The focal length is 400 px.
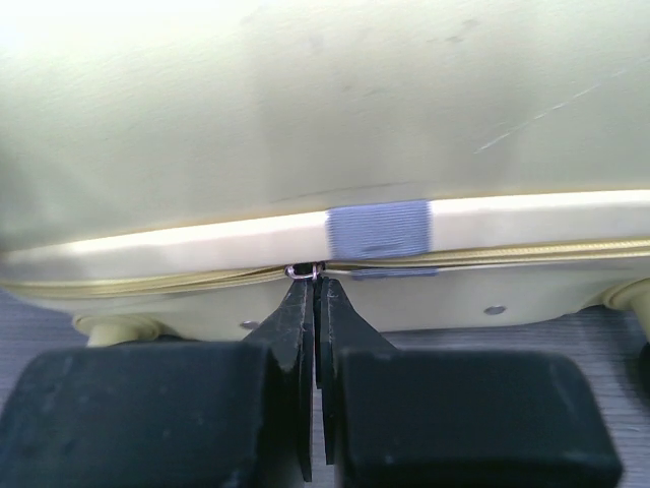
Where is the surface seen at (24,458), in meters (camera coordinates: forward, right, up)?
(0.028, -0.022, -0.015)

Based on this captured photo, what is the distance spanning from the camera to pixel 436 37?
0.249ft

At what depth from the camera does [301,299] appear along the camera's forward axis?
0.399 ft

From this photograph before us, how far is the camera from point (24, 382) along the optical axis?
3.2 centimetres

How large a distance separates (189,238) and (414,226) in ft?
0.213

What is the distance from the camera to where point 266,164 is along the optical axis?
10.2 cm

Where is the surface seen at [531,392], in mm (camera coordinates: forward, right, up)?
(32, 17, -12)

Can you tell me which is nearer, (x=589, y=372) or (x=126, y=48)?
(x=589, y=372)

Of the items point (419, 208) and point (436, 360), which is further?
point (419, 208)

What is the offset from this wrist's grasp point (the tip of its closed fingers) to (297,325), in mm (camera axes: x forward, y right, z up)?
(-50, -5, -3)

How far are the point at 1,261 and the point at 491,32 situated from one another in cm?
14.6

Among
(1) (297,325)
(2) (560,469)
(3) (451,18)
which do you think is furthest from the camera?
(1) (297,325)

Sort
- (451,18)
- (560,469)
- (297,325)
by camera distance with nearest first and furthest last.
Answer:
(560,469) → (451,18) → (297,325)

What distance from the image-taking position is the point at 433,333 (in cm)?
21.5

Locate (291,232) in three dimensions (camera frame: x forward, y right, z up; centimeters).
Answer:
(11.2, -1.0, 0.3)

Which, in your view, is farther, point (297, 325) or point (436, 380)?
point (297, 325)

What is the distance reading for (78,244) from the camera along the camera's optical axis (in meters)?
0.121

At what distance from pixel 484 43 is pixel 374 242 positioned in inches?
2.13

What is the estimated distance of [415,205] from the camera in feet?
0.353

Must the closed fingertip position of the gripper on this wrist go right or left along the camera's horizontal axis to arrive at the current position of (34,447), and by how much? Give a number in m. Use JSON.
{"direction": "left", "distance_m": 0.019}

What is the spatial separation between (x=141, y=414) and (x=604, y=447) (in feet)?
0.114

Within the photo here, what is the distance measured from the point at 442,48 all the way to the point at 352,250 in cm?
5.5

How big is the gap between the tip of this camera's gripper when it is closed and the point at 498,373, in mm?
118

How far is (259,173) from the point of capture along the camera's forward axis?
104 millimetres

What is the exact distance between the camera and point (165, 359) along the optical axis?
0.110 ft
